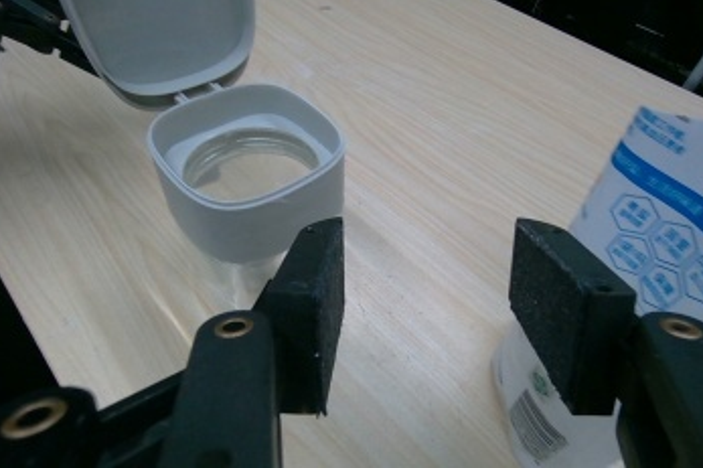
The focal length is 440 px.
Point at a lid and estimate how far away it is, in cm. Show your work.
Pixel: (163, 31)
Edges: (82, 45), (250, 45)
Apparent size = 250 - 82 = 168 px
Physical size ≈ 7.2 cm
Distance = focal length * physical size / apparent size = 440 * 7.2 / 168 = 18.9 cm
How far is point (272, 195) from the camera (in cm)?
17.0
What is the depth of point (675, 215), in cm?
12.3
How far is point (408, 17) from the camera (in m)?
0.52
